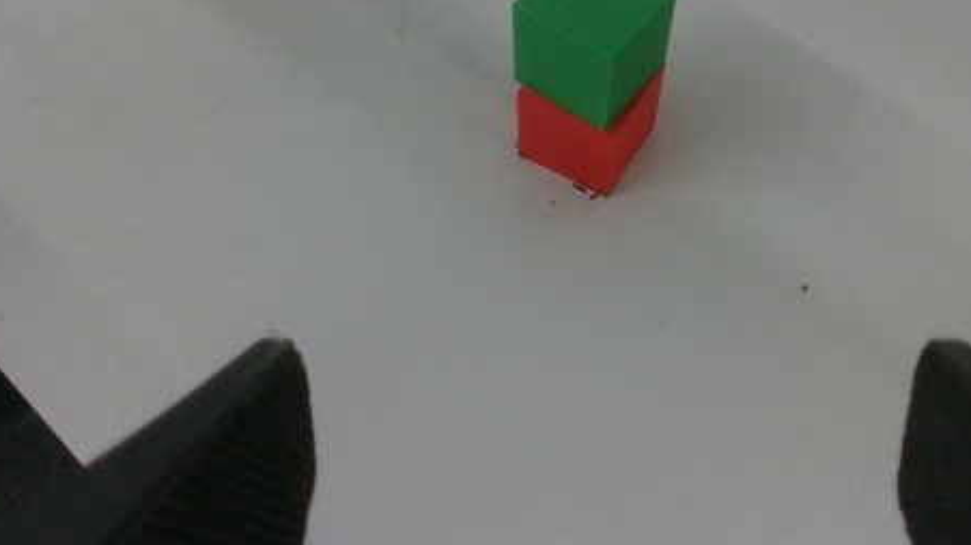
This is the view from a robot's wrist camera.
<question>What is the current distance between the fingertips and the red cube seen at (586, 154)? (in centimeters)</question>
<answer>32.9 cm.</answer>
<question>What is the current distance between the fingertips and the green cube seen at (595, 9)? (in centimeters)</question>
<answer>28.9 cm.</answer>
